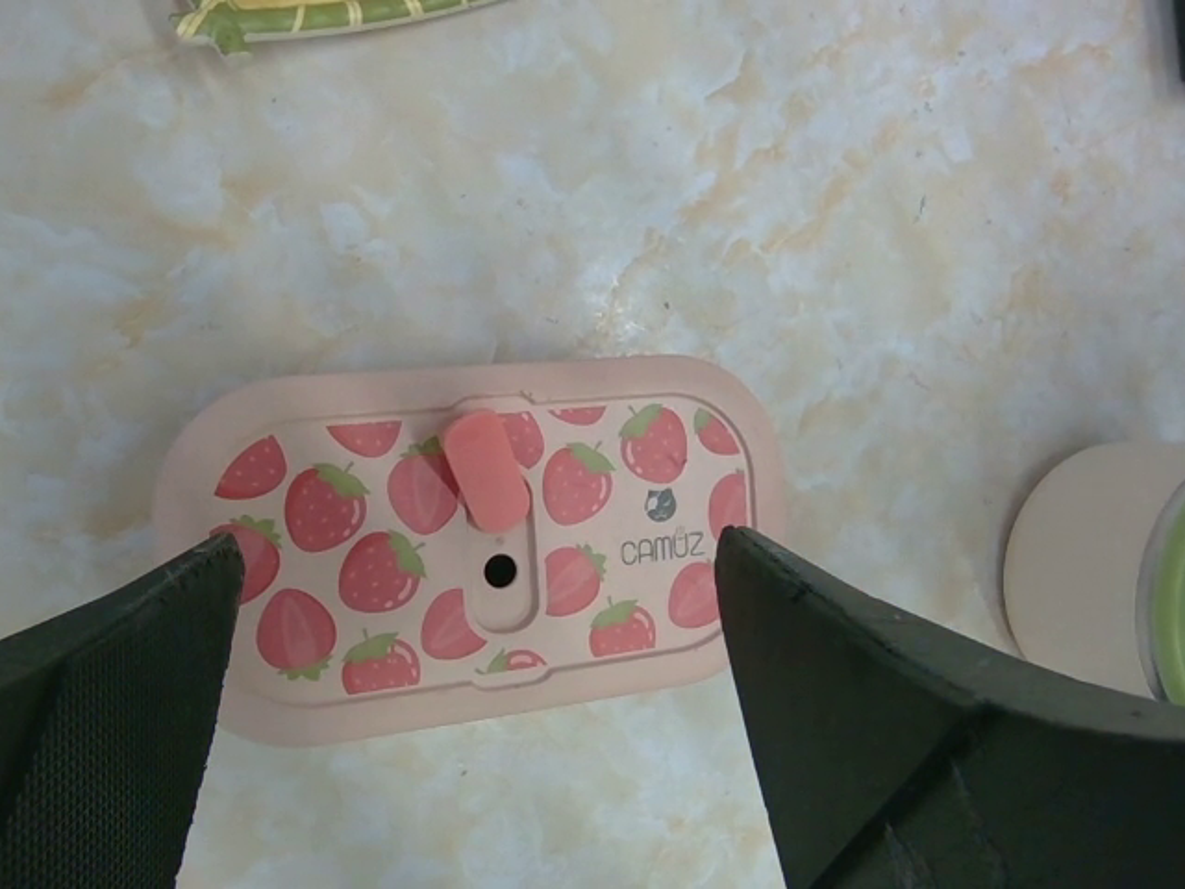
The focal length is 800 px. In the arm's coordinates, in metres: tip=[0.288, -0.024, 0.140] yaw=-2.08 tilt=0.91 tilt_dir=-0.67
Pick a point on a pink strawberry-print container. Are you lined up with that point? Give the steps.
Pink strawberry-print container: at (419, 621)
Going straight down, the gripper lands at: (426, 518)
Offset right in the picture ≈ -0.002 m
Offset up in the picture ≈ -0.030 m
Picture right, in the arm's axes = (cos(yaw), sin(yaw)) = (cos(-2.08), sin(-2.08)) = (-0.487, -0.873)
Picture up, in the arm's axes = (-sin(yaw), cos(yaw)) = (0.873, -0.487)
Move = offset right · picture right + offset up · picture up = -0.002 · (-0.487, -0.873) + (-0.030) · (0.873, -0.487) = (-0.025, 0.016) m
Goal = tip + move = (0.288, -0.024) + (-0.025, 0.016) = (0.263, -0.008) m
Distance to move = √((-0.025)² + 0.016²) = 0.030 m
Lined up (within 0.02 m)? 0.030 ≥ 0.02, so no
